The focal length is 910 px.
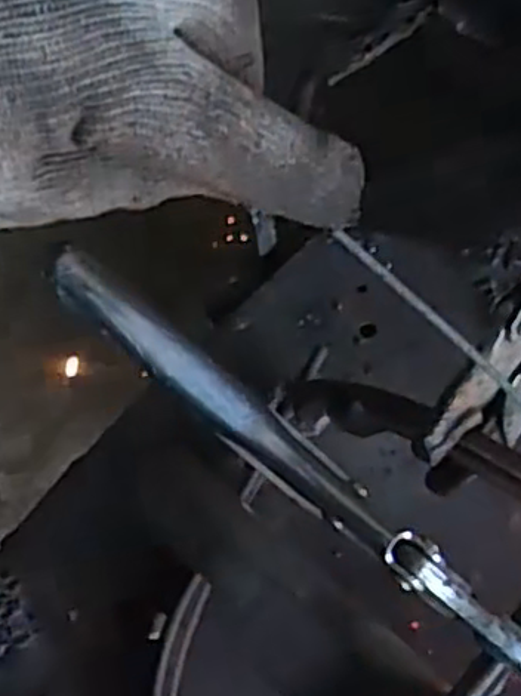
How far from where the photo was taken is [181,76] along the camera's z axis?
19.9 centimetres

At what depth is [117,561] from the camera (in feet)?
1.266

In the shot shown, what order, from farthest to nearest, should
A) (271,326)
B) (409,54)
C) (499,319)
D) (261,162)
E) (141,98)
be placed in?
(409,54) → (271,326) → (499,319) → (261,162) → (141,98)

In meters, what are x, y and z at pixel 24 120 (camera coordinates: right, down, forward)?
(-0.048, -0.046, 0.193)

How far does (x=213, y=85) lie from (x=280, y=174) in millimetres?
29

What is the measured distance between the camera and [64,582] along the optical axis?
0.385 metres

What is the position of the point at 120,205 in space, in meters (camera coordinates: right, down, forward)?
(-0.035, -0.036, 0.236)

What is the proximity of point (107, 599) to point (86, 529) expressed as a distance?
0.031m

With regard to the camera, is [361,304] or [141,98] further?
[361,304]

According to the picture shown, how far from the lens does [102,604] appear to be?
1.245ft

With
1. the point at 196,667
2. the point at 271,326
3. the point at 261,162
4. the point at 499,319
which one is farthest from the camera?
the point at 271,326

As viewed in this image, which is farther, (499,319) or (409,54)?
(409,54)

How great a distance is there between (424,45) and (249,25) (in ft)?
1.280

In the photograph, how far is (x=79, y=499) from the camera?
15.51 inches

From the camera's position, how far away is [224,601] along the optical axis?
37.4 centimetres

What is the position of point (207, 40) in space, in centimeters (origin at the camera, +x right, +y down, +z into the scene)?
(-1.2, -6.8, 21.0)

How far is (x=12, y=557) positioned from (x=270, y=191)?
23.3 cm

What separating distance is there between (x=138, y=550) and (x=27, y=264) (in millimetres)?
1018

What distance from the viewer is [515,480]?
26.6cm

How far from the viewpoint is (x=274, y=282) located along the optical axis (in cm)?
43.5

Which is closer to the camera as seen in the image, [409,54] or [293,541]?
[293,541]

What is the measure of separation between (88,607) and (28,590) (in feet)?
0.088

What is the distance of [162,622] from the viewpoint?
0.355m
